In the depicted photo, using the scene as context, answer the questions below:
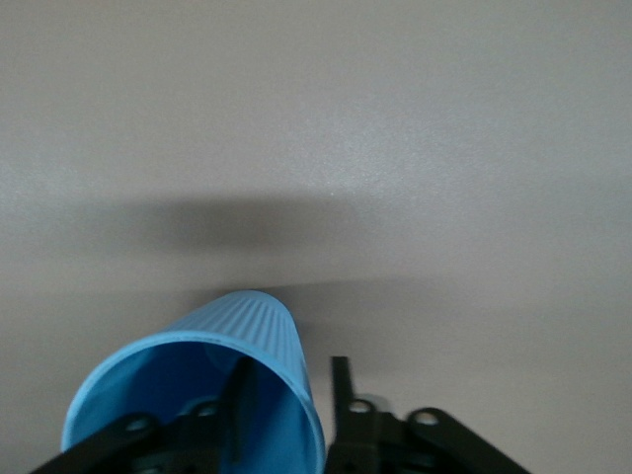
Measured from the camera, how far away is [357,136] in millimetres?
202

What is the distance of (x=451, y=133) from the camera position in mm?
202

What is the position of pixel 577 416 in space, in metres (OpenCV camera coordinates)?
(0.153, 0.105, 0.224)

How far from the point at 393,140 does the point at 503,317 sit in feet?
0.386

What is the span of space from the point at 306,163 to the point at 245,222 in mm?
46

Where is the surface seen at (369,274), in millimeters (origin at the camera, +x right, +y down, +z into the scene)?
(28, 20, 212)

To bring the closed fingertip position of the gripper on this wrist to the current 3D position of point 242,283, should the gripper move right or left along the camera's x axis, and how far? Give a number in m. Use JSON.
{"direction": "left", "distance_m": 0.032}

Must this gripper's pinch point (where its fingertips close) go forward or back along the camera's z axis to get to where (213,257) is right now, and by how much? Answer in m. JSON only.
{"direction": "forward", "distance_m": 0.047}

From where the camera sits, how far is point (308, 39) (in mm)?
195

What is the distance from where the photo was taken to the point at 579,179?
8.10 inches

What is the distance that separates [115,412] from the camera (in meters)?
0.135

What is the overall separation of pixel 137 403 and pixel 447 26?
0.747 ft

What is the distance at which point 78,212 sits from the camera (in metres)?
0.207

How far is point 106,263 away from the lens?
0.691 feet

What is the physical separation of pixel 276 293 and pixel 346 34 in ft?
0.467

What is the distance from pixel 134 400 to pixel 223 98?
148mm

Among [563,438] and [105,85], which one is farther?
[563,438]

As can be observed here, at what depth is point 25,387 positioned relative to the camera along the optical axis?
22.0cm

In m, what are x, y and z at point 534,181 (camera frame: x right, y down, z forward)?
(0.117, -0.031, 0.206)

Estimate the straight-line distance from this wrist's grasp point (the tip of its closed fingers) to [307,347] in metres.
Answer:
0.055

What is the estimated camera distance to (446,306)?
0.215 metres

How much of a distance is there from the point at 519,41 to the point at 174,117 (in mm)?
184

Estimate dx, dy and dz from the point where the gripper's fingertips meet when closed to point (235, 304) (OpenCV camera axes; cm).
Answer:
(-2.8, -2.8, 1.7)

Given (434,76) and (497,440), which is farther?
(497,440)

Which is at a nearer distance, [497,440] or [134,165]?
[134,165]
